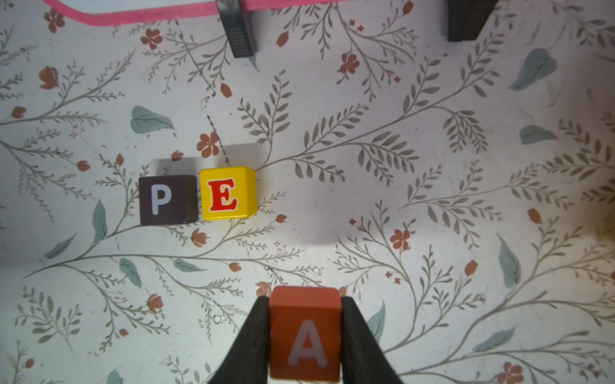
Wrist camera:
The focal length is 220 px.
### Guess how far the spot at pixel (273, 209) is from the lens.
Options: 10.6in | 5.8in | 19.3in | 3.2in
5.8in

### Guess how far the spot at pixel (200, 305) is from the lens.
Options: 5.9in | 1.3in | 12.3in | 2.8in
5.9in

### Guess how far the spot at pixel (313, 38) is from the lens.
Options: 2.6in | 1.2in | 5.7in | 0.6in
5.7in

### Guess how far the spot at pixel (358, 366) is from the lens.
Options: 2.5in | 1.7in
2.5in

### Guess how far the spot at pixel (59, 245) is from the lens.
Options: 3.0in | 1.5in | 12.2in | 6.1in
6.1in

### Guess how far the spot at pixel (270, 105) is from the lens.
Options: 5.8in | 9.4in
5.8in

